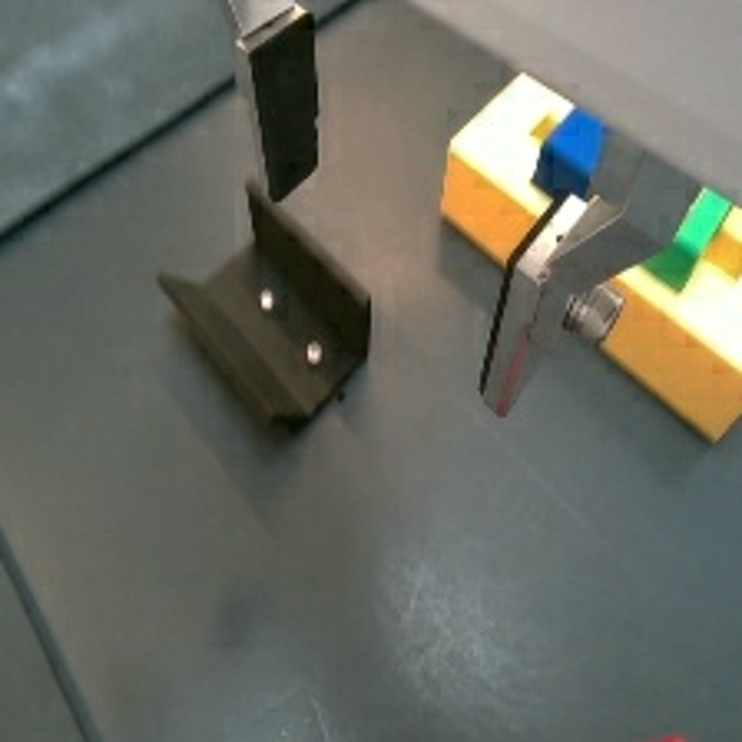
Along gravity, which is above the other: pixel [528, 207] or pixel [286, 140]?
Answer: pixel [286, 140]
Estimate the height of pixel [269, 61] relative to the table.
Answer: 8.5 inches
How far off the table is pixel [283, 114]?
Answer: 8.0 inches
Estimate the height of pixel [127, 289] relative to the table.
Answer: 0.0 inches
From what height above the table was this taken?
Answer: 11.7 inches
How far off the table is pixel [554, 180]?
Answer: 2.5 inches
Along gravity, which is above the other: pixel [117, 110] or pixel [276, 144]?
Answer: pixel [276, 144]
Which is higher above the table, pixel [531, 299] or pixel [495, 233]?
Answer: pixel [531, 299]
